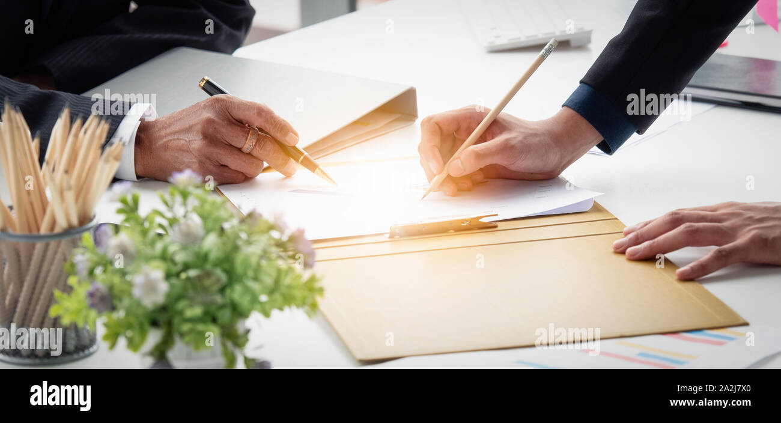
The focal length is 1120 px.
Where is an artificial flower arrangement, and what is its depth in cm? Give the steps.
Pixel: (187, 273)
Opposite edges: (56, 292), (312, 264)
Size in the image = sqrt((312 - 56)^2 + (292 - 264)^2) = 258 px
Physical size: about 14.5 cm
Distance = focal length * physical size / size in the image = 1120 * 14.5 / 258 = 62.9 cm
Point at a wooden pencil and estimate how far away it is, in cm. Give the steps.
Pixel: (492, 115)
Opposite edges: (421, 199), (555, 39)
Size in the image = sqrt((555 - 421)^2 + (199 - 39)^2) = 209 px
Physical size: about 17.6 cm
Distance = focal length * physical size / size in the image = 1120 * 17.6 / 209 = 94.3 cm
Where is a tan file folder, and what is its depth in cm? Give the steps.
Pixel: (502, 287)
Opposite edges: (327, 290), (746, 321)
Size in the image = sqrt((746 - 327)^2 + (321 - 290)^2) = 420 px
Physical size: about 28.9 cm
Distance = focal length * physical size / size in the image = 1120 * 28.9 / 420 = 77.1 cm
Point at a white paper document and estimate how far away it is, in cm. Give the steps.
Pixel: (391, 199)
Opposite edges: (226, 196), (598, 193)
Size in the image = sqrt((598 - 226)^2 + (196 - 193)^2) = 372 px
Physical size: about 30.6 cm
Distance = focal length * physical size / size in the image = 1120 * 30.6 / 372 = 92.1 cm
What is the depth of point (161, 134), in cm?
96.2
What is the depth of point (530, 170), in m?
0.96
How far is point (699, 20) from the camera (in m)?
0.98
